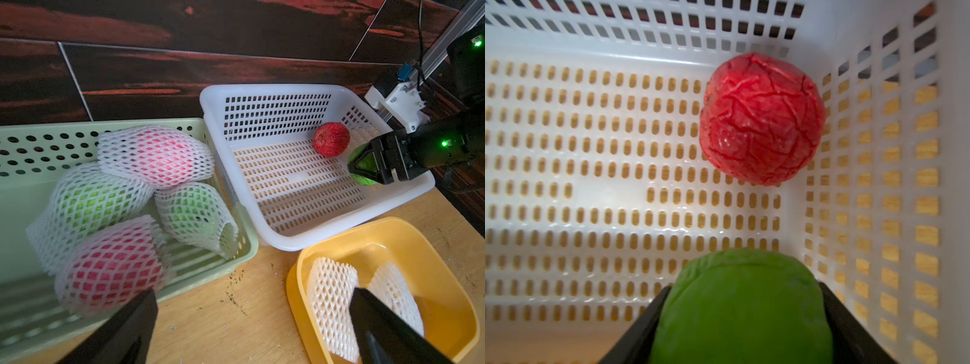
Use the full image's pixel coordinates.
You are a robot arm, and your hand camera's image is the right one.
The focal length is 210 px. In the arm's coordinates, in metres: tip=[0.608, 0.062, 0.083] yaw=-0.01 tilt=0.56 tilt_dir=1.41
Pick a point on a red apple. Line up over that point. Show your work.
Red apple: pixel (761, 119)
Where the gripper would land: (731, 258)
Offset right in the picture: about 0.007 m
Offset up in the picture: about 0.074 m
Picture right, in the arm's axes = (cos(yaw), sin(yaw)) = (cos(-0.01), sin(-0.01)) = (1.000, -0.010)
Picture up, in the arm's axes = (-sin(yaw), cos(yaw)) = (0.010, 1.000)
Move = offset right * picture right + offset up * picture up = 0.007 * (1.000, -0.010) + 0.074 * (0.010, 1.000) = (0.008, 0.074) m
New position = tip + move = (0.608, 0.062) + (0.008, 0.074) = (0.616, 0.136) m
Length of the move = sqrt(0.008^2 + 0.074^2) = 0.074 m
Lined up to begin with (within 0.02 m)? 0.074 >= 0.02, so no
